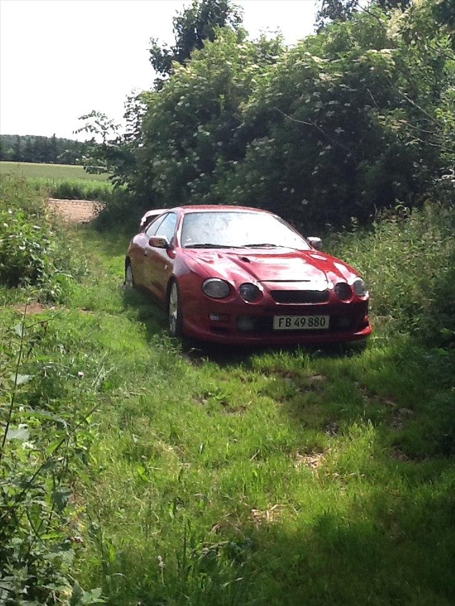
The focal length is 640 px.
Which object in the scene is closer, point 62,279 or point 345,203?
point 62,279

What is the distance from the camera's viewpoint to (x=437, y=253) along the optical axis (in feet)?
25.1

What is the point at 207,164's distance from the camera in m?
16.7

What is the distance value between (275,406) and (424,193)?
755 cm

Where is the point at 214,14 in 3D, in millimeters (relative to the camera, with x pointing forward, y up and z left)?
(34625, 15552, 691)

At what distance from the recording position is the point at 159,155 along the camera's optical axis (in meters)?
17.6

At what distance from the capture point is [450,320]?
5977 mm

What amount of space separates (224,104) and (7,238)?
404 inches

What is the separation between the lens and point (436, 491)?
324 centimetres

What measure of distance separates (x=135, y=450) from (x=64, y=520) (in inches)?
37.9

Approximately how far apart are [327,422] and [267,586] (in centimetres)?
190

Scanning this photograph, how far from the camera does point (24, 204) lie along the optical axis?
1170 centimetres

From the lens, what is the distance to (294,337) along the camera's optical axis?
574cm

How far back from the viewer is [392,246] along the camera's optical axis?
8.83 meters

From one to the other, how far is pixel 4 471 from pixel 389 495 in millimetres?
1868

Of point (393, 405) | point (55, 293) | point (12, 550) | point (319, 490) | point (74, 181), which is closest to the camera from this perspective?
point (12, 550)

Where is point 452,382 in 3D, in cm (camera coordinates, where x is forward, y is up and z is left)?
(463, -57, -162)

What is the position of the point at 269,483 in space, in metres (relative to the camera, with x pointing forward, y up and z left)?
(3.36, -0.94, -0.22)

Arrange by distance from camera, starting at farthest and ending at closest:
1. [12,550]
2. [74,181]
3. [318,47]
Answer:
[74,181] > [318,47] > [12,550]

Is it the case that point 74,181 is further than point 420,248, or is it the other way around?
point 74,181

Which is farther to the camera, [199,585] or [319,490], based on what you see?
[319,490]

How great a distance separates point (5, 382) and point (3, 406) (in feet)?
1.32

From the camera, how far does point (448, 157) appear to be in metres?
10.2
